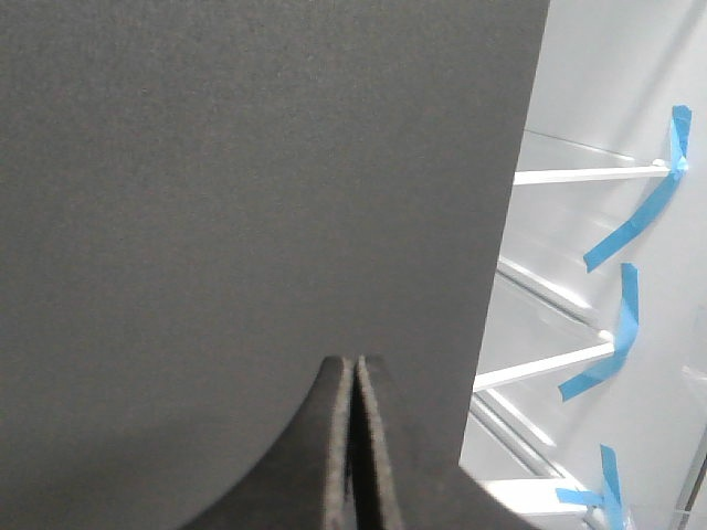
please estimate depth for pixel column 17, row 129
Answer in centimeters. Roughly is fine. ~18 cm
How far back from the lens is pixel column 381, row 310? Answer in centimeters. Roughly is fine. ~29 cm
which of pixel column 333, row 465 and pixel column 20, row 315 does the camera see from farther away pixel column 20, row 315
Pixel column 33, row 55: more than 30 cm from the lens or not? nope
